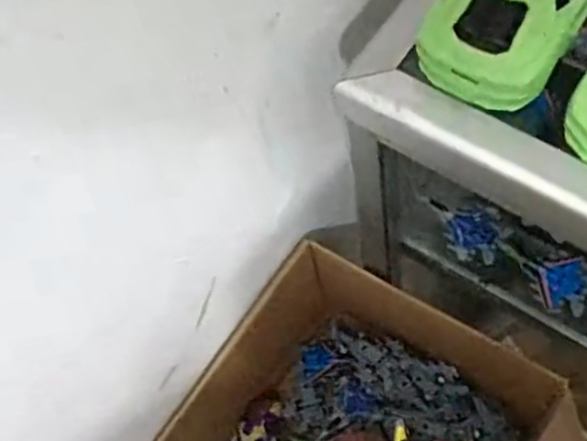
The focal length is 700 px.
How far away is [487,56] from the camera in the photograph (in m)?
0.400

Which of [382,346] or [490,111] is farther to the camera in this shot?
[382,346]

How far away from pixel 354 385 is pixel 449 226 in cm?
21.1

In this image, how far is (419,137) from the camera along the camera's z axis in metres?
0.427

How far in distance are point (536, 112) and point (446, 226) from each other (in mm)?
235

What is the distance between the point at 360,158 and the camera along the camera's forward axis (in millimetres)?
489

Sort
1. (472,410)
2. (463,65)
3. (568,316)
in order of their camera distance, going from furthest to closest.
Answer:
(472,410), (568,316), (463,65)

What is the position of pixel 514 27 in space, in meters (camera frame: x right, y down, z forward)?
(0.126, -0.108, 0.405)

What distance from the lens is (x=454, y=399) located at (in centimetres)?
71.0

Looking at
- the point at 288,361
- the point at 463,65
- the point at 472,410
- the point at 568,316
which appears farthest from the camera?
the point at 288,361

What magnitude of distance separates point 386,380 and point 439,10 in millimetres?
411

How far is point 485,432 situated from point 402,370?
0.108 metres

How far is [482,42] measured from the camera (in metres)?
0.408

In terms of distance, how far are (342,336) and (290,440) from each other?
0.408 feet

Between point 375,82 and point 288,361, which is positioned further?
point 288,361

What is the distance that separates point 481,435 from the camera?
0.698 m

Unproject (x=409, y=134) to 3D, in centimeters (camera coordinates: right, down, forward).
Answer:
(7.1, -5.2, 43.1)

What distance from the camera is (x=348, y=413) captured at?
725 millimetres

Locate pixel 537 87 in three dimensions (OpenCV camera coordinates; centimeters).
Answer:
(13.9, -7.6, 40.2)

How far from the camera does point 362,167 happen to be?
19.51 inches

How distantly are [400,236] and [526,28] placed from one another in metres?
0.290

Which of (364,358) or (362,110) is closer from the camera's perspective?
(362,110)

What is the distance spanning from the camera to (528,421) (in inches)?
26.83
